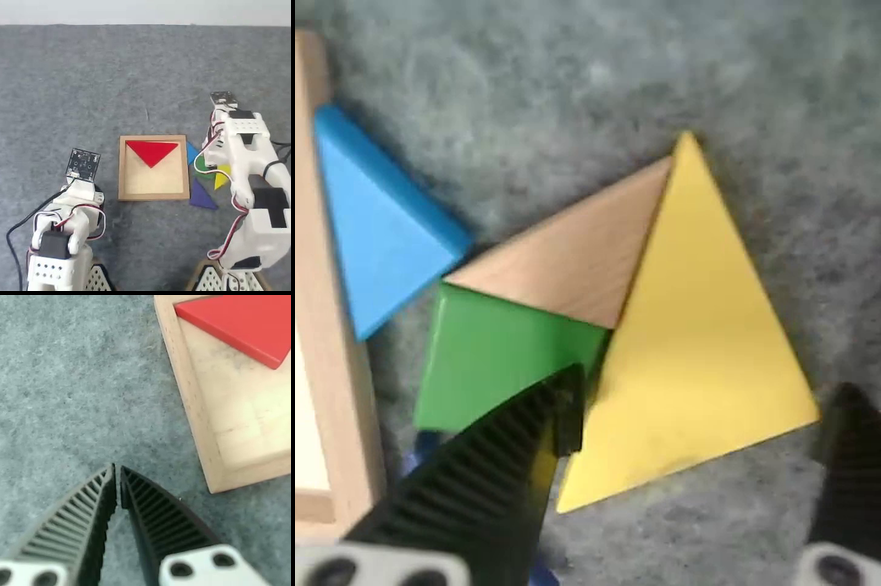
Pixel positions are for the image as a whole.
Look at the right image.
I'd like the distance from the camera to the bare-wood triangle at (577,262). (Unit: cm) Reply in plain English.
10.4 cm from the camera.
How far does the camera sit from the spot at (327,388)? (Unit: cm) Reply in plain English.
Close to 12.0 cm.
Determine whether the yellow triangle at (704,329) is positioned at a distance of less than 30 cm from the camera.
yes
